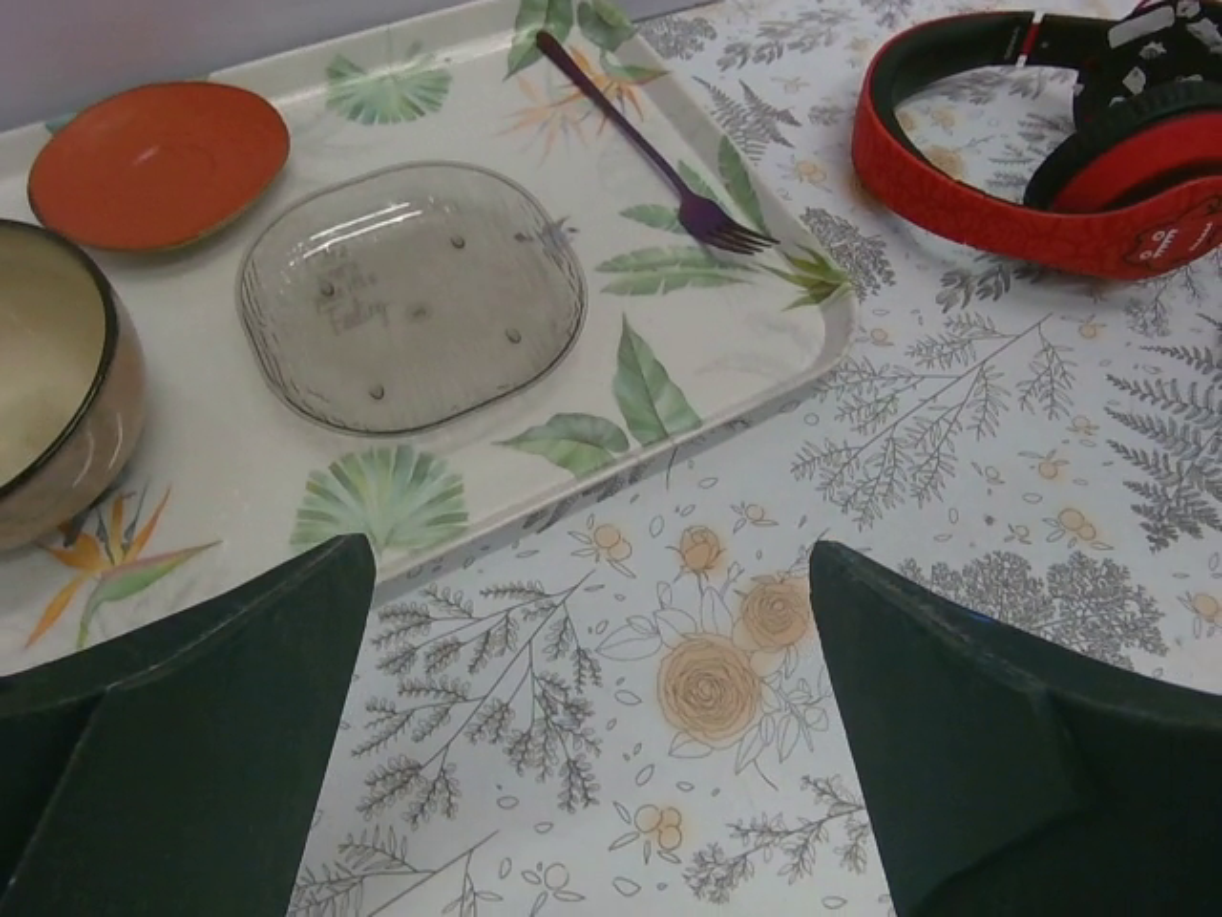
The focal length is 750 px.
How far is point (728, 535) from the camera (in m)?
0.313
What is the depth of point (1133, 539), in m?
0.320
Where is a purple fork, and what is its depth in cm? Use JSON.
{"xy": [701, 214], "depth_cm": 38.3}
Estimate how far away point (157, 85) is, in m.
0.388
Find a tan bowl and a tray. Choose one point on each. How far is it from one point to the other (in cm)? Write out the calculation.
Tan bowl: pixel (69, 344), depth ≈ 29.8 cm
Tray: pixel (697, 339), depth ≈ 35.1 cm
Gap in the image plane ≈ 26.0 cm
Depth gap = 35.1 - 29.8 = 5.3 cm
Total distance = sqrt(gap in the image plane^2 + depth gap^2) = sqrt(26.0^2 + 5.3^2) = 26.5 cm
